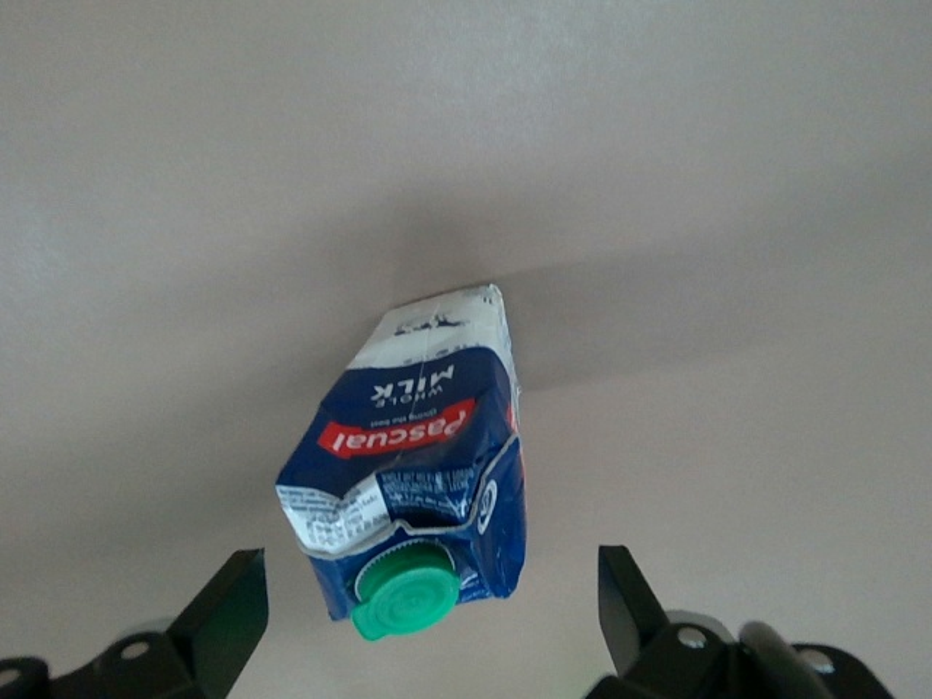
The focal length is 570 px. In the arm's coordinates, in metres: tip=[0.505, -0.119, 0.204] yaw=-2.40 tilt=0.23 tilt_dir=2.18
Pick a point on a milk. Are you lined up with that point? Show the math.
Milk: at (415, 459)
Going straight down, the gripper lands at: (434, 534)
Offset right in the image ≈ -0.006 m
Offset up in the image ≈ 0.023 m
Image right, in the arm's axes = (cos(yaw), sin(yaw)) = (cos(-2.40), sin(-2.40)) = (-0.737, -0.675)
Image up, in the arm's axes = (-sin(yaw), cos(yaw)) = (0.675, -0.737)
Move = offset right * image right + offset up * image up = -0.006 * (-0.737, -0.675) + 0.023 * (0.675, -0.737) = (0.020, -0.013) m
New position = tip + move = (0.505, -0.119) + (0.020, -0.013) = (0.525, -0.132) m
Distance to move = sqrt(0.020^2 + (-0.013)^2) = 0.024 m
Lined up (within 0.02 m)? 0.024 >= 0.02, so no
